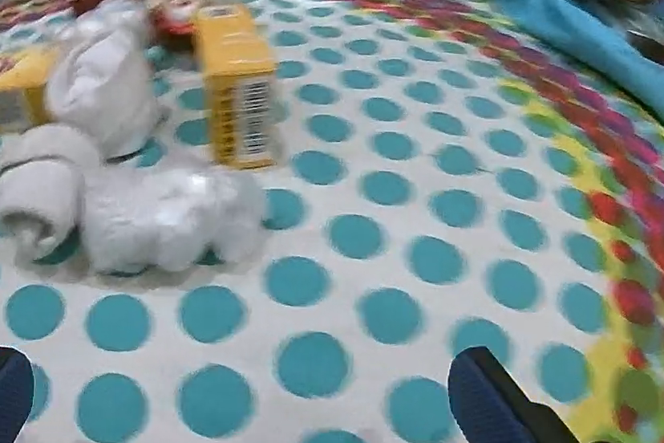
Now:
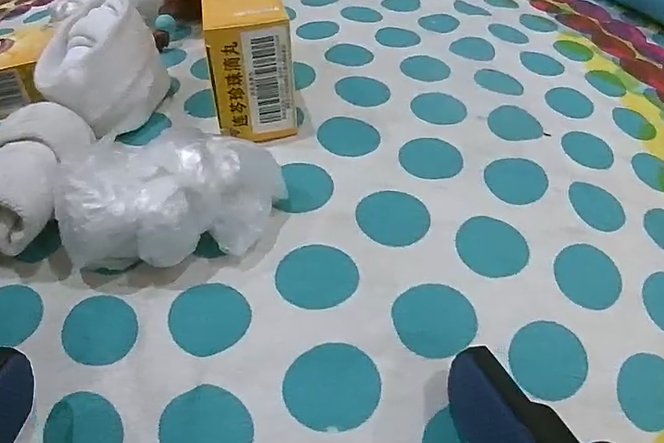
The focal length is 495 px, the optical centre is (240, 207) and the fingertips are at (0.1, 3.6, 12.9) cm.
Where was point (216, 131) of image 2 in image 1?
[209, 158]
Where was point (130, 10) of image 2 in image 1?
[132, 45]
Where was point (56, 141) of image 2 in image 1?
[77, 161]
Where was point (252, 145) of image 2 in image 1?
[239, 172]
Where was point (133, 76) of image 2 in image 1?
[136, 105]
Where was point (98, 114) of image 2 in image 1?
[105, 137]
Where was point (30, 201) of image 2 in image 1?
[60, 212]
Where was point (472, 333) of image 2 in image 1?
[418, 325]
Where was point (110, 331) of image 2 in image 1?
[128, 323]
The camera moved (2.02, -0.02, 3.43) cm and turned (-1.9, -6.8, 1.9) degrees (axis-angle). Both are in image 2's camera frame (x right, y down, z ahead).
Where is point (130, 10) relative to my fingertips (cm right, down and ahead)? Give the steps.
In image 1: (132, 45)
Lens distortion: large, but it has little effect on this depth
Without the rotation = (132, 45) rotated by (1.9, 6.8, -1.9) degrees = (186, 33)
Parallax in x = 186 - 130 = 56 px
Pixels from centre = 186 - 240 = -54 px
Depth = (focal length * move right - pixels from centre * move ahead) / parallax = (495 * 2.02 - (-54) * 3.43) / 56 = (999.9 - (-185.22)) / 56 = 1185.12 / 56 = 21.2 cm
Right of the camera ~ -5.1 cm
Down from the camera ~ -9.1 cm
Offset = (right, down, depth) - fingertips = (-5.1, -9.1, 21.2) - (0.1, 3.6, 12.9) = (-5.2, -12.7, 8.3) cm
Between the fingers? no
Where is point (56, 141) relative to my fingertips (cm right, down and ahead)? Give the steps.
In image 1: (77, 161)
Lens distortion: small
Without the rotation = (77, 161) rotated by (1.9, 6.8, -1.9) degrees = (138, 150)
Parallax in x = 138 - 56 = 82 px
Pixels from centre = 138 - 240 = -102 px
Depth = (focal length * move right - pixels from centre * move ahead) / parallax = (495 * 2.02 - (-102) * 3.43) / 82 = (999.9 - (-349.86)) / 82 = 1349.76 / 82 = 16.5 cm
Right of the camera ~ -6.5 cm
Down from the camera ~ -2.3 cm
Offset = (right, down, depth) - fingertips = (-6.5, -2.3, 16.5) - (0.1, 3.6, 12.9) = (-6.6, -5.9, 3.6) cm
Between the fingers? no
